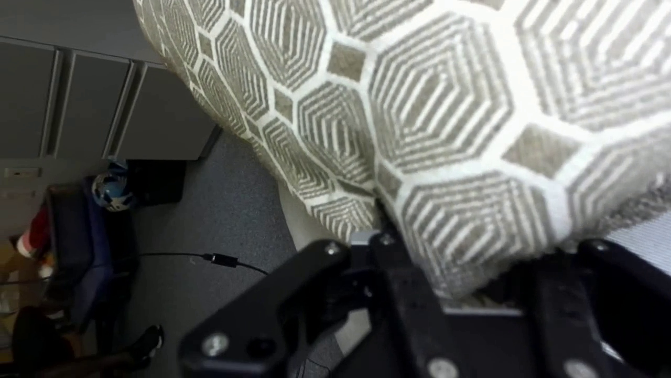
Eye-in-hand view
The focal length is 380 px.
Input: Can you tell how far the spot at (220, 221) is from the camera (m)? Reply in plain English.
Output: Roughly 1.55 meters.
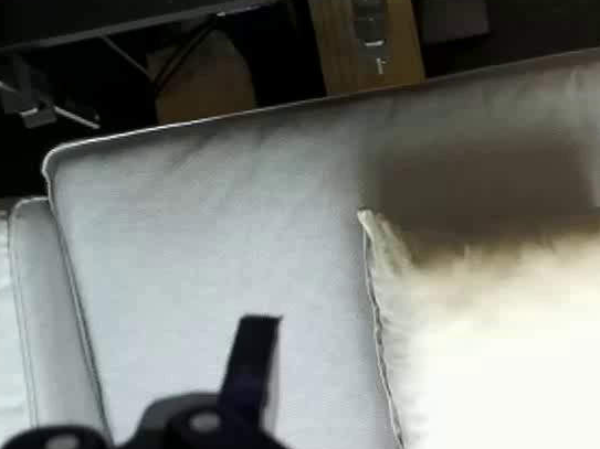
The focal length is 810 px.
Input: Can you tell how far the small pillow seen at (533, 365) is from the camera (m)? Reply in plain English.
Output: Roughly 0.69 meters.
